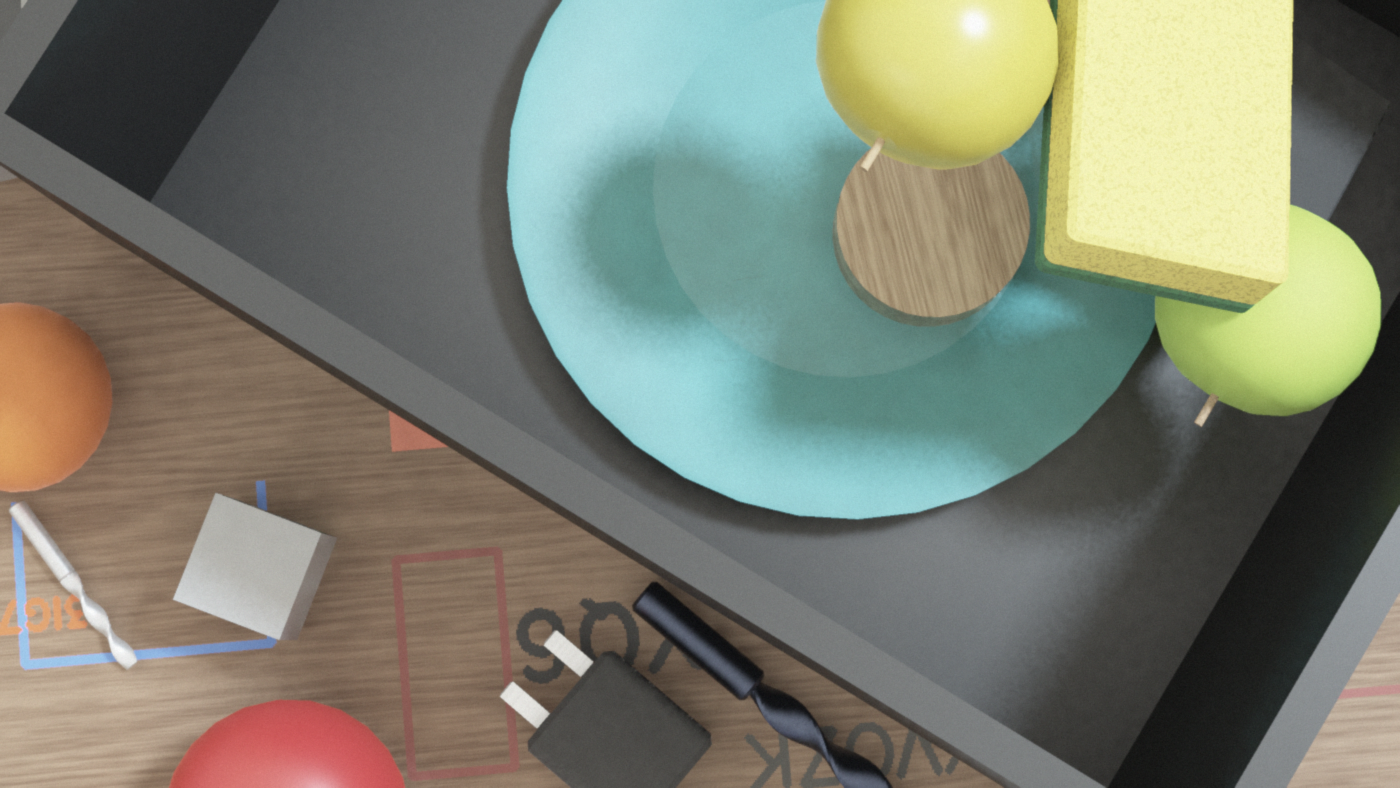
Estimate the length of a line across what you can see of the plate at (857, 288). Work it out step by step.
Real size ≈ 21.5 cm
Opposite edges: (513, 121), (1099, 406)
Size in pixels = √((1099 - 513)² + (406 - 121)²) = 652 px
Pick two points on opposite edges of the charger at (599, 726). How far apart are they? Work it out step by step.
Real size ≈ 4.2 cm
Opposite edges: (558, 775), (643, 676)
Size in pixels = √((643 - 558)² + (775 - 676)²) = 130 px
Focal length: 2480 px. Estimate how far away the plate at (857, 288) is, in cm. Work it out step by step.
Depth = focal length · real size / size in pixels = 2480 · 21.5 / 652 = 81.8 cm
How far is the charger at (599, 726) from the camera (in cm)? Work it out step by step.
Depth = focal length · real size / size in pixels = 2480 · 4.2 / 130 = 80.1 cm
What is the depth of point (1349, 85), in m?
0.815
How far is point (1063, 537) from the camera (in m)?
0.829
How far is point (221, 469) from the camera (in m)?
0.834
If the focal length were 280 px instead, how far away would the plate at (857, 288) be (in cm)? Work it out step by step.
Depth = focal length · real size / size in pixels = 280 · 21.5 / 652 = 9.2 cm
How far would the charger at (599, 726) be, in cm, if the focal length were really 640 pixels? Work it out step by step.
Depth = focal length · real size / size in pixels = 640 · 4.2 / 130 = 20.7 cm
